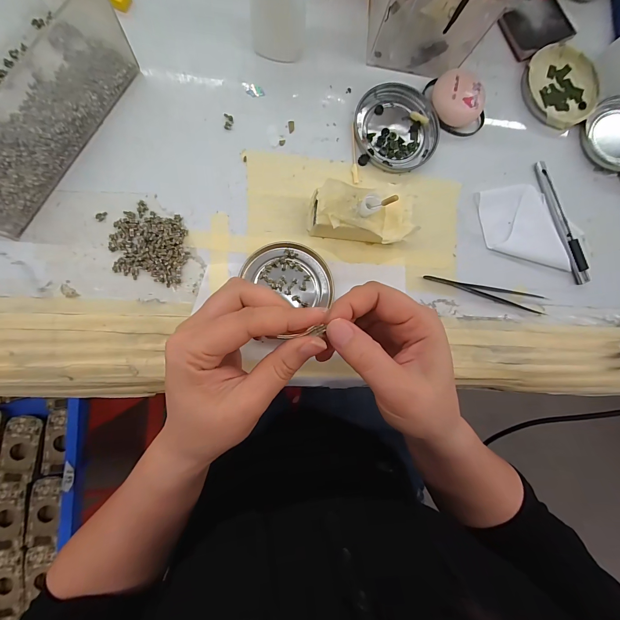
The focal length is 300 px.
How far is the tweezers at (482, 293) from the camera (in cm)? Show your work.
Edges: (423, 276), (543, 313)
Physical size across the view ≈ 11.8 cm
Apparent size = sqrt((543 - 423)^2 + (313 - 276)^2) = 126 px
Depth = focal length * physical size / apparent size = 300 * 11.8 / 126 = 28.1 cm
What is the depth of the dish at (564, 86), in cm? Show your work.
Edges: (560, 43), (560, 130)
Physical size across the view ≈ 8.8 cm
Apparent size = 130 - 43 = 87 px
Depth = focal length * physical size / apparent size = 300 * 8.8 / 87 = 30.3 cm
